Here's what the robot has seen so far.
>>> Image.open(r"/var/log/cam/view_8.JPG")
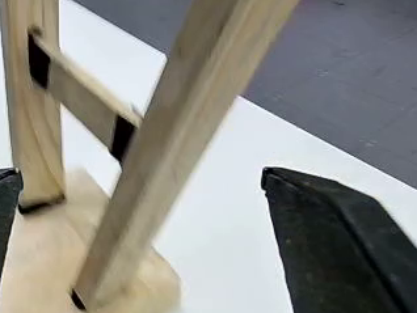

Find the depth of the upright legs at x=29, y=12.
9.5 in
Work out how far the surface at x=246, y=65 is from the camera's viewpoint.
6.1 in
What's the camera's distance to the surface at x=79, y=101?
8.7 in
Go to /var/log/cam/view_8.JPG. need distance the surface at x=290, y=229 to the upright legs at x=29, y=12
8.9 in
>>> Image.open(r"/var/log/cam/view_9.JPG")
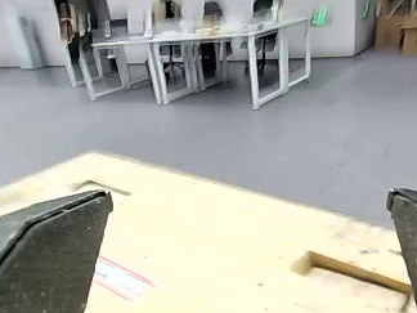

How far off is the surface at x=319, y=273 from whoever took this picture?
14.7 in
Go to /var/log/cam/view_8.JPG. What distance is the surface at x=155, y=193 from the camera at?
7.1 in
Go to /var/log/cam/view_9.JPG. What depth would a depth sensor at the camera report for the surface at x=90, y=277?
3.7 in
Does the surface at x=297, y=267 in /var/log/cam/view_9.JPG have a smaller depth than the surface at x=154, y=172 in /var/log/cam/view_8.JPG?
no
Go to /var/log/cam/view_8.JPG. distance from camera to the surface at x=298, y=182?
3.5 in
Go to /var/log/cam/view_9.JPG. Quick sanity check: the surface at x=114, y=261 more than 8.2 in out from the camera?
yes
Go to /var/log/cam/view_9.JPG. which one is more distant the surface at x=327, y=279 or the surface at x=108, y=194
the surface at x=327, y=279
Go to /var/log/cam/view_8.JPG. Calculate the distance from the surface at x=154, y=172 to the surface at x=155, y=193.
0.6 in
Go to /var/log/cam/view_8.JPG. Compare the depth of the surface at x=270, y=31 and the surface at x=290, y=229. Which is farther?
the surface at x=270, y=31
